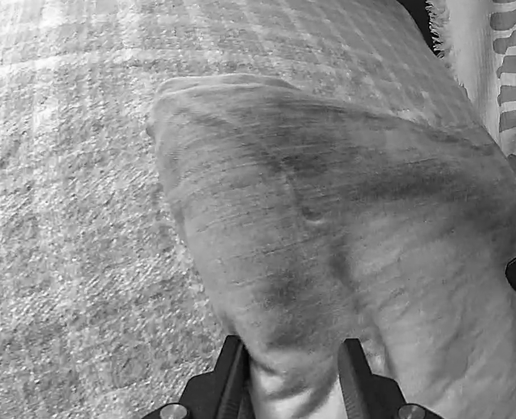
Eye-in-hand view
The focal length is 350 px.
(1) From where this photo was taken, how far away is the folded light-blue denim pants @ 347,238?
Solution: 14.4cm
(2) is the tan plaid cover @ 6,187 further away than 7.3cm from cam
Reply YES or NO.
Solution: YES
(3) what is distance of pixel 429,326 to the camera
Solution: 14.1cm
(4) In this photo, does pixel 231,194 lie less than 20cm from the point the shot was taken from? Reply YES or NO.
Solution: YES
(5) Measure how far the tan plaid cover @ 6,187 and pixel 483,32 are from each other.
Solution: 63.4cm
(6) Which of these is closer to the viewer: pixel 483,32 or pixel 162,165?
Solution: pixel 162,165
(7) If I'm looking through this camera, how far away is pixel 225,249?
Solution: 12.2cm
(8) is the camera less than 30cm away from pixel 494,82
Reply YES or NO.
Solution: NO
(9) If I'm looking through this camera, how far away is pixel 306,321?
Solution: 11.8cm
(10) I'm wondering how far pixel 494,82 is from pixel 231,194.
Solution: 55.3cm
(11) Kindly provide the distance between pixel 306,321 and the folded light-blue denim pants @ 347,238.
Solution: 4.3cm
